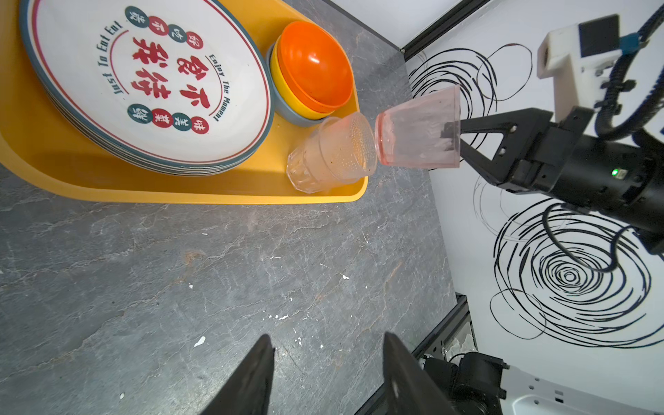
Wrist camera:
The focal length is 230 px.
1. To place the yellow bowl @ x=298, y=107 at the translucent pink cup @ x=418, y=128, which direction across the image would it travel, left or right?
right
2. Hey, can you tell me if the translucent pink cup is narrower than 4.6 cm?
no
